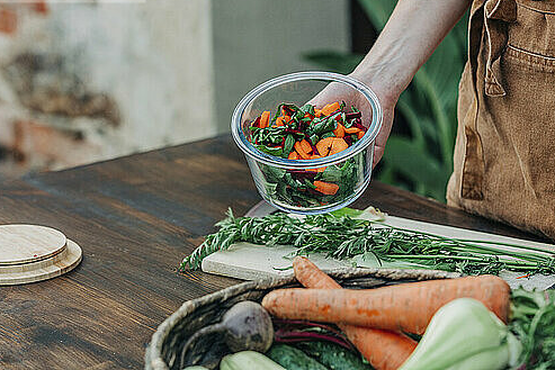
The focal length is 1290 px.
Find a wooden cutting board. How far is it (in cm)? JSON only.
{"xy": [283, 253], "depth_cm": 132.6}
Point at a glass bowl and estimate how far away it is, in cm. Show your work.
Position in the image: (305, 172)
Edge pixels: (306, 72), (312, 213)
Size in the image = √((312 - 306)² + (213 - 72)²) = 141 px
Actual size ≈ 14.2 cm
Depth = focal length × actual size / size in the image = 1290 × 14.2 / 141 = 129.9 cm
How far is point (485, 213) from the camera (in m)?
1.457
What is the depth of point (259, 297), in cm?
104.6
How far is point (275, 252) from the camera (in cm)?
132.9
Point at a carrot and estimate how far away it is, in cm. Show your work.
Position in the image: (388, 303)
Edge pixels: (265, 307), (508, 296)
Size in the image = √((508 - 265)² + (307 - 296)²) = 243 px
Actual size ≈ 19.3 cm
Depth = focal length × actual size / size in the image = 1290 × 19.3 / 243 = 102.5 cm
